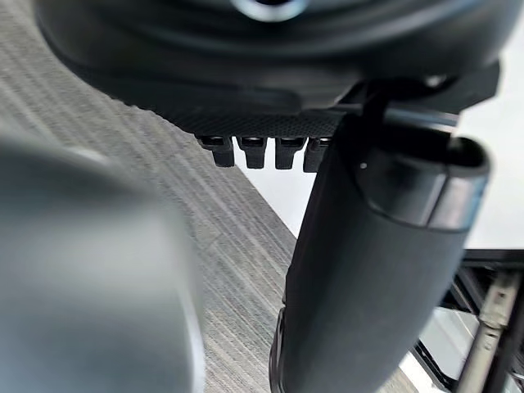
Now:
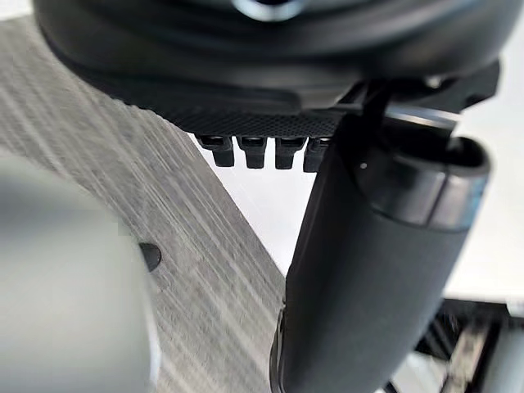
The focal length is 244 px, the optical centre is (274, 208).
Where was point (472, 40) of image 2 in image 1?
on the gripper
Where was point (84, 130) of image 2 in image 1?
[86, 113]
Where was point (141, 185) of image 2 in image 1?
[151, 166]
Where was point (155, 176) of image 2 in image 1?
[164, 155]
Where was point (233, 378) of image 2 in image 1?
[262, 341]
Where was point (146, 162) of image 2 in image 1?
[153, 141]
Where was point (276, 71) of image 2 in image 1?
on the gripper
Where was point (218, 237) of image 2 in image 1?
[233, 211]
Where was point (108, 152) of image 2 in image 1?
[113, 134]
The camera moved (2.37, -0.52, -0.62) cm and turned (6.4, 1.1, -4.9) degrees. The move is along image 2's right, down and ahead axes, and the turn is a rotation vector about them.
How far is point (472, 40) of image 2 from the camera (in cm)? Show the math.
Match in image 1: it moves with the camera, so can't triangulate
Depth by eye: about 3.9 cm
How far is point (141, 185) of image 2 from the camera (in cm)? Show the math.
Match in image 1: (151, 166)
Lens distortion: small
Without the rotation = (151, 166) rotated by (-6.4, -1.1, 4.9) degrees = (150, 183)
Shift in x = 150 - 141 = 9 px, too small to triangulate
Depth by eye: about 56.0 cm
